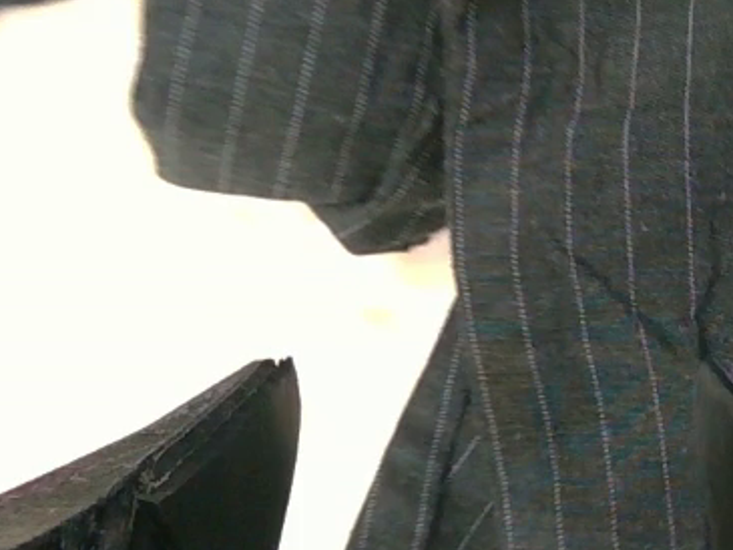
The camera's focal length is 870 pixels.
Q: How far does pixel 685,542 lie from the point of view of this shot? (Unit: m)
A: Roughly 0.187m from the viewpoint.
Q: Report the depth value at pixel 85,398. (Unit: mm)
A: I'd say 266mm.
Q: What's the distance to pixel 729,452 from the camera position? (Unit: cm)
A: 12.1cm or so.
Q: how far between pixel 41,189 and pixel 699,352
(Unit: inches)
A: Around 7.5in, point to point.
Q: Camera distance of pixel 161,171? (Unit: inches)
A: Its depth is about 7.9in.
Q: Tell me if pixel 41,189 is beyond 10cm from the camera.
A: Yes
